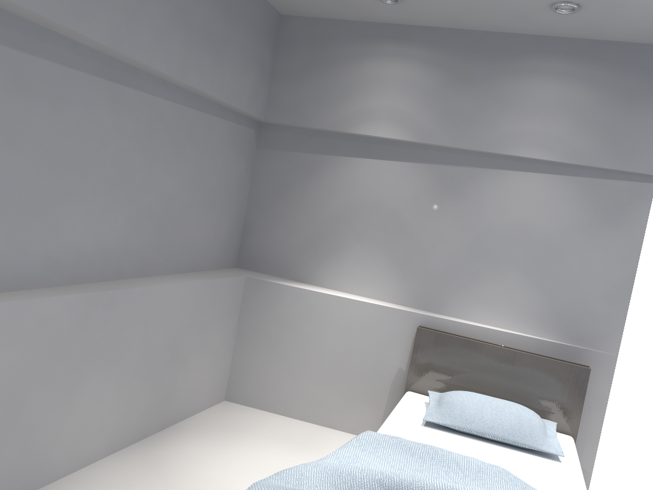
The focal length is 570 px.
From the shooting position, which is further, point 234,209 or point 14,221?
point 234,209

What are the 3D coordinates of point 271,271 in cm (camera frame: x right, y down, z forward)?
(-40, 20, 418)

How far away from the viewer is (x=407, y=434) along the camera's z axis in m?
2.86

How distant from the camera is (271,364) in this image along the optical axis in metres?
3.92

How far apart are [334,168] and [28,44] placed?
7.13 feet

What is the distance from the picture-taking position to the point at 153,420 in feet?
10.7

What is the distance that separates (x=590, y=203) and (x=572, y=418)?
4.24 ft

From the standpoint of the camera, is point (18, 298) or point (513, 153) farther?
point (513, 153)

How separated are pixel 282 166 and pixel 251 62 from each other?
0.77 meters

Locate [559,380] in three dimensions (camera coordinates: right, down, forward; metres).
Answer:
(1.37, 0.80, 3.33)

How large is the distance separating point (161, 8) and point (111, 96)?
49 cm

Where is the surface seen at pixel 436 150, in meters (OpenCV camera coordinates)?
(0.73, -0.63, 3.77)

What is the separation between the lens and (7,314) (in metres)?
2.23

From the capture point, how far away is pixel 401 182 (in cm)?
385

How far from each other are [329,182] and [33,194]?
6.79ft

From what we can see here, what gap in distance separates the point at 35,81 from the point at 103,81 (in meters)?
0.39

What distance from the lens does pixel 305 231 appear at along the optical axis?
4.09 metres

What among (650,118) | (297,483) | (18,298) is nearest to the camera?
(297,483)

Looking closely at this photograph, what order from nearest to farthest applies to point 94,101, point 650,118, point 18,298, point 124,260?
point 18,298 → point 94,101 → point 124,260 → point 650,118

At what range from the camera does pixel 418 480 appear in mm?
2067

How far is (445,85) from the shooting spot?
3675 millimetres

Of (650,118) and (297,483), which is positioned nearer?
(297,483)

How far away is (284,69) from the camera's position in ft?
13.1
